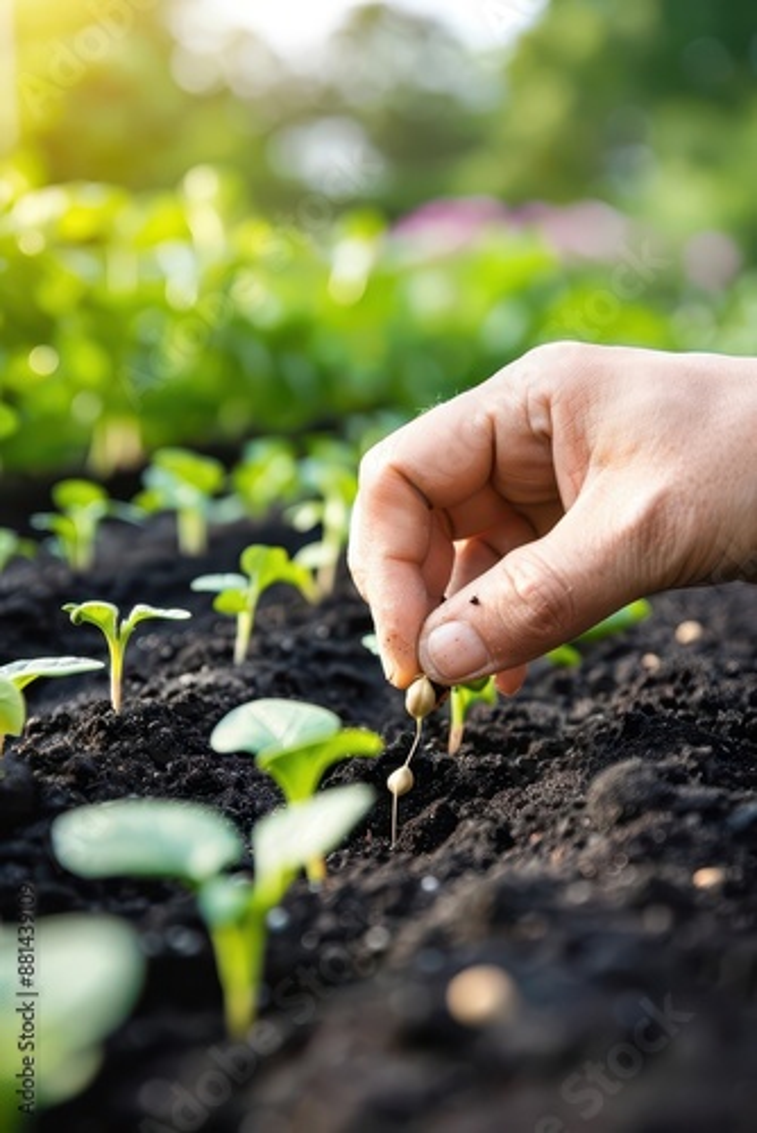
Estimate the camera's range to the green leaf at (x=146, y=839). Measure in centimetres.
29.7
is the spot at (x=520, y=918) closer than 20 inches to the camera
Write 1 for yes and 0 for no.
1
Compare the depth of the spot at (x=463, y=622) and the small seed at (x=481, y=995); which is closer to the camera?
small seed at (x=481, y=995)
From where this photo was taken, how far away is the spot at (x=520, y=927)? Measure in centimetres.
29.6
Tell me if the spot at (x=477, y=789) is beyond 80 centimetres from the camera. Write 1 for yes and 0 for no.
0
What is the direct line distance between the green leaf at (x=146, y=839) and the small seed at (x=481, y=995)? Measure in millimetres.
58
